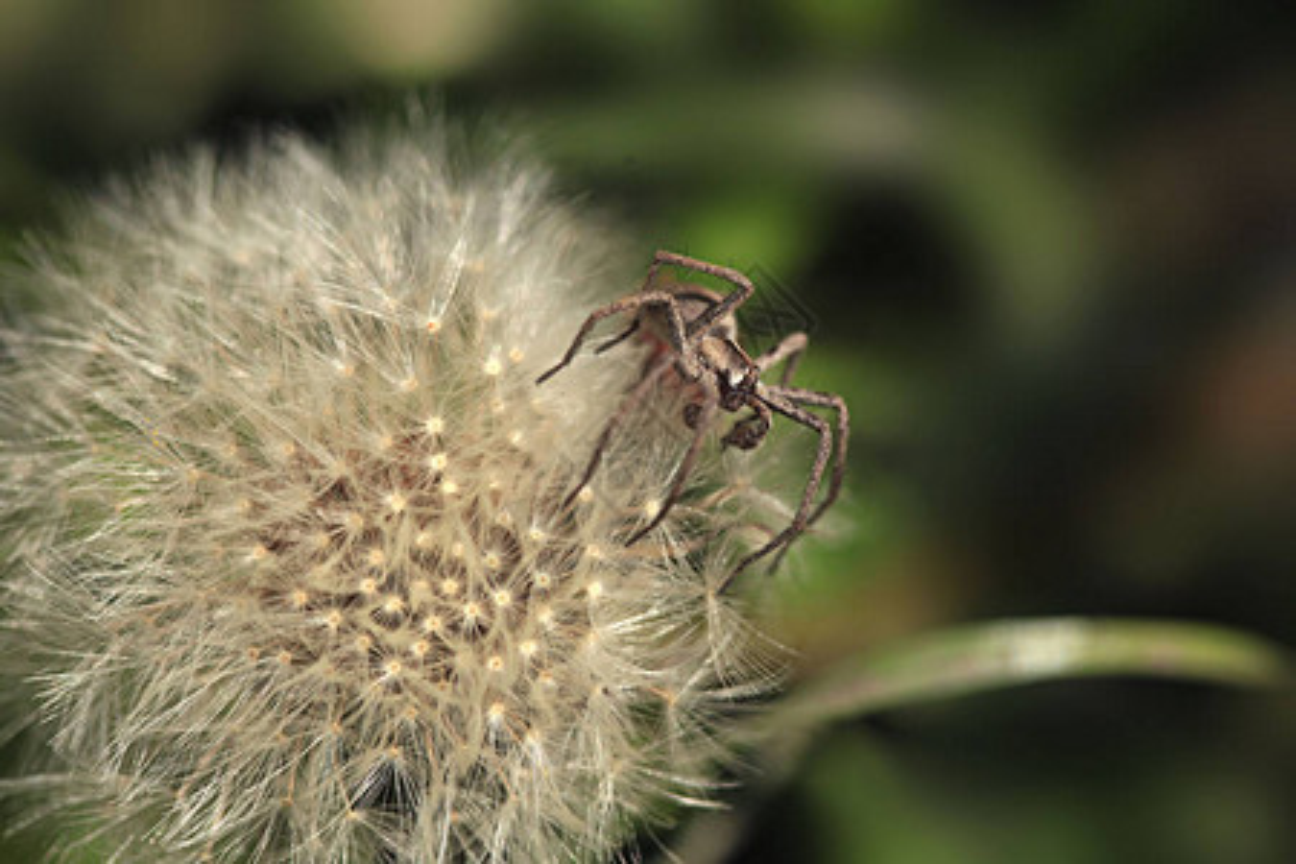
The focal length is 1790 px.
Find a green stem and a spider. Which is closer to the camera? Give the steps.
Green stem: at (1029, 660), depth ≈ 11.9 cm
Spider: at (718, 384), depth ≈ 9.7 cm
Compare the depths: 9.7 < 11.9
Closer: spider
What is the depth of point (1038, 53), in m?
0.13
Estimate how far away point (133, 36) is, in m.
0.12
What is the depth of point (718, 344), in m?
0.10
